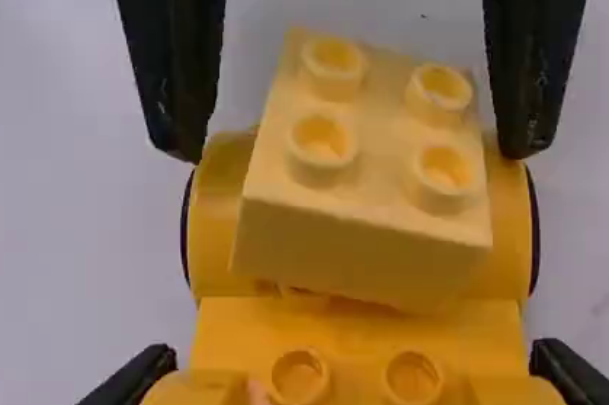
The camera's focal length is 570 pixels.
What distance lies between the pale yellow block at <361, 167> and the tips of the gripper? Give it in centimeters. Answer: 3.8 cm
